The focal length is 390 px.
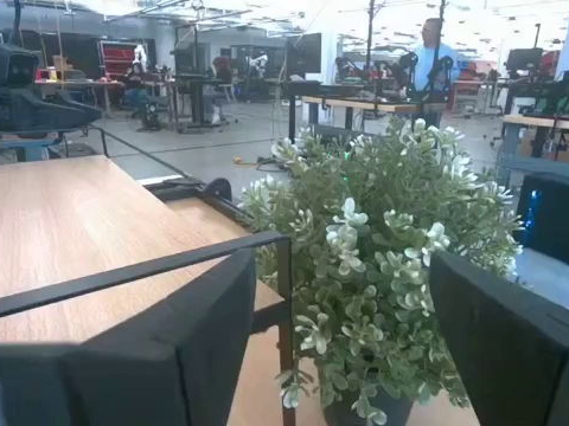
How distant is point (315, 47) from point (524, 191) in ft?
8.39

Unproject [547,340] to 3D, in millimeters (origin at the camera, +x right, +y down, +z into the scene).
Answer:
(43, 21, 60)

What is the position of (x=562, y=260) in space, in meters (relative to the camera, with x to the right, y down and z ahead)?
(1.791, 0.309, 2.370)

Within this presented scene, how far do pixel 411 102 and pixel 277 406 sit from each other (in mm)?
3467

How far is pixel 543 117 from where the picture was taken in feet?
8.47

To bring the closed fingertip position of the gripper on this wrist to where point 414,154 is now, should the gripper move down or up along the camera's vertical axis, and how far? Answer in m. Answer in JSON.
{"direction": "up", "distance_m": 0.052}

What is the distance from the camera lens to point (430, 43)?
3397mm

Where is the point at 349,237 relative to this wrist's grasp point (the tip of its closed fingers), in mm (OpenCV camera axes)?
(16, -6, 84)

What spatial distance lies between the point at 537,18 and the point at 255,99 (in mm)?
3023

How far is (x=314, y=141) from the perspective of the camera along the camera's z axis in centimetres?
24.7

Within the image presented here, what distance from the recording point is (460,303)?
0.282 ft

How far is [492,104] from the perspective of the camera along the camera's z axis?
3.84 metres

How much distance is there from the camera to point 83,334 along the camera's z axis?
16.0 centimetres

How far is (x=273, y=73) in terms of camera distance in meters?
4.46

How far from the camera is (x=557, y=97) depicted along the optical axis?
2718mm

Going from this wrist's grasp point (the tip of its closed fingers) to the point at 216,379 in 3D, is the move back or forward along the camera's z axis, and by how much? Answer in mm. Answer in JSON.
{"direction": "back", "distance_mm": 22}

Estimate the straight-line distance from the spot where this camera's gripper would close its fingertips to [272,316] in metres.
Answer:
0.11

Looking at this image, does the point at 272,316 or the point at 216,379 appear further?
the point at 272,316

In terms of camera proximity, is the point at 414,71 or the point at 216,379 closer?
the point at 216,379

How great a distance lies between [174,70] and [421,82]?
9.005ft

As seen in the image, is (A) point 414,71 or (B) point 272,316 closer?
(B) point 272,316

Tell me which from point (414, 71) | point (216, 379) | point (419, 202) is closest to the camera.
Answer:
point (216, 379)

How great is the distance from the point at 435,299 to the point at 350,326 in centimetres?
10.3

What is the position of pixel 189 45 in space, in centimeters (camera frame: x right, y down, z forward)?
(-107.3, -190.0, 441.1)

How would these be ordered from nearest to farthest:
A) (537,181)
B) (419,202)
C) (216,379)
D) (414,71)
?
(216,379) → (419,202) → (537,181) → (414,71)

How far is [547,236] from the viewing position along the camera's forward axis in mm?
2461
